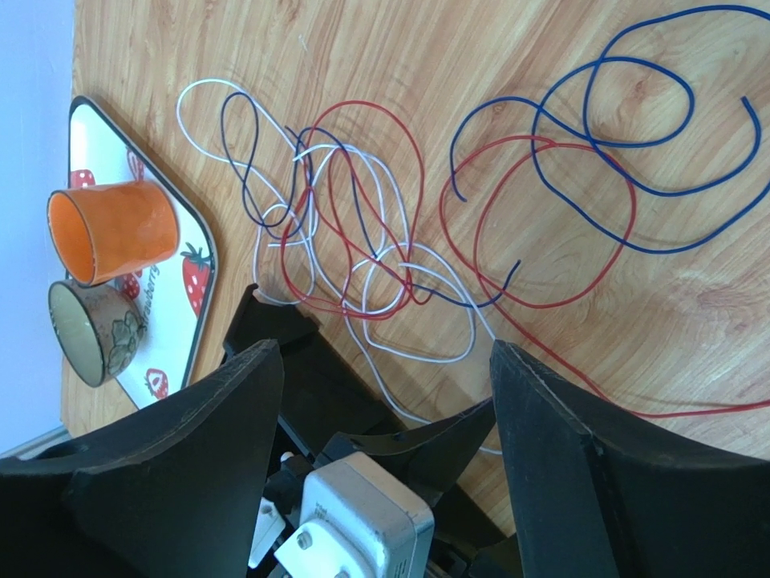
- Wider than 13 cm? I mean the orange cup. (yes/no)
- no
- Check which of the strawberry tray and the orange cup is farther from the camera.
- the strawberry tray
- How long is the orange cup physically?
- 11.6 cm
